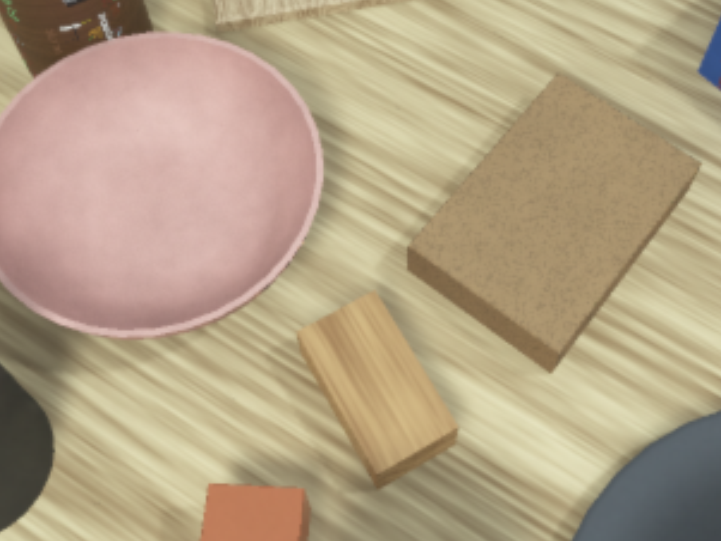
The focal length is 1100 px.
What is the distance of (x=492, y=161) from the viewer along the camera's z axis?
51.0cm

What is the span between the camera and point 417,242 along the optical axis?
1.623 ft

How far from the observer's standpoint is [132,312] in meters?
0.503

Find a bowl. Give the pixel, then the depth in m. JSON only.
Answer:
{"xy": [147, 185], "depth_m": 0.538}

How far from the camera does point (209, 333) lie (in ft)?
1.678

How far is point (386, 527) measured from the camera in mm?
474

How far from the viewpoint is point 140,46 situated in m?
0.524
